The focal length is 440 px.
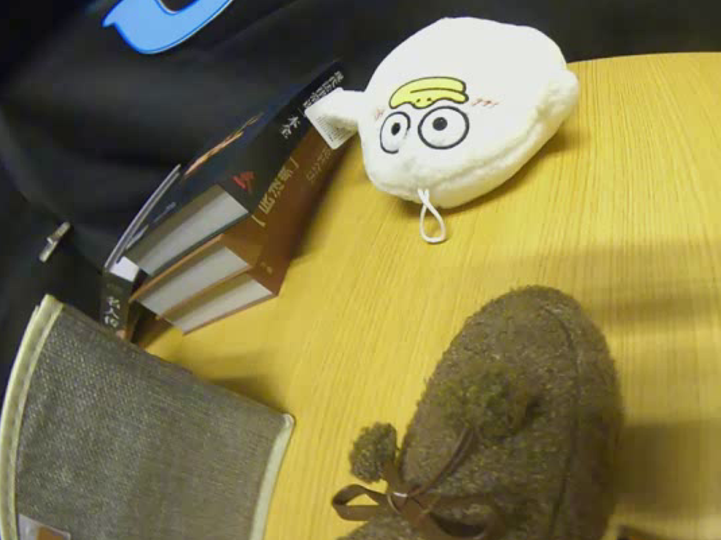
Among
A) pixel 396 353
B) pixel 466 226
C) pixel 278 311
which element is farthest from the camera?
pixel 278 311

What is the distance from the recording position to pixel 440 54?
0.288 metres

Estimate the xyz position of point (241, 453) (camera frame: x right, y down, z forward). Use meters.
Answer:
(-0.083, 0.117, 0.249)

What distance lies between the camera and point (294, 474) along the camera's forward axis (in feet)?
0.844

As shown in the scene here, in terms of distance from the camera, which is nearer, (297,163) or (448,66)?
(448,66)

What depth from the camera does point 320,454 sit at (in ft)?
0.833

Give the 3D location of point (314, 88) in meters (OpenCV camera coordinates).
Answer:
(-0.070, -0.216, 0.431)

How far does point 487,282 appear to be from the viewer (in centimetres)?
25.4

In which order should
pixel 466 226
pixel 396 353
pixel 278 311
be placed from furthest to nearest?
pixel 278 311
pixel 466 226
pixel 396 353

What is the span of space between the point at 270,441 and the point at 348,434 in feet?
0.194

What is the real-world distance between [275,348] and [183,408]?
0.129 meters

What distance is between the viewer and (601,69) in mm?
382

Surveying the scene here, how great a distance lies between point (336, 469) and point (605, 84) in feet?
1.414

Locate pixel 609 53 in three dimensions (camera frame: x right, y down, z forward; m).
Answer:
(0.258, -0.339, 0.441)

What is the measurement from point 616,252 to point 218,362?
1.125 ft

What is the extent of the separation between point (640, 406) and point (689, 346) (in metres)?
0.040

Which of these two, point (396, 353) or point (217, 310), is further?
point (217, 310)

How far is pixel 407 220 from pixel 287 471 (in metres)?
0.220

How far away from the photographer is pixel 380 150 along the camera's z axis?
0.295 meters

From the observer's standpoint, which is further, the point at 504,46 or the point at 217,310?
the point at 217,310

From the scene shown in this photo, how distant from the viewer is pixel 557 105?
259 millimetres

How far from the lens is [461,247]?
0.940 ft

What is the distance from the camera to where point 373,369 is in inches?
10.51
